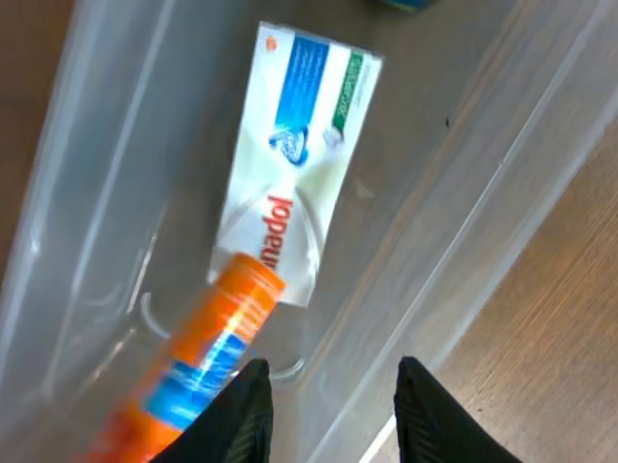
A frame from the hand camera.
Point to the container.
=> column 54, row 219
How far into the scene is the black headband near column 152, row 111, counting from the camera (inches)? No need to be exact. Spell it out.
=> Black headband not visible
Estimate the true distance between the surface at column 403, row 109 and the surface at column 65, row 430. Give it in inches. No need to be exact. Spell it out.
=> Twelve inches
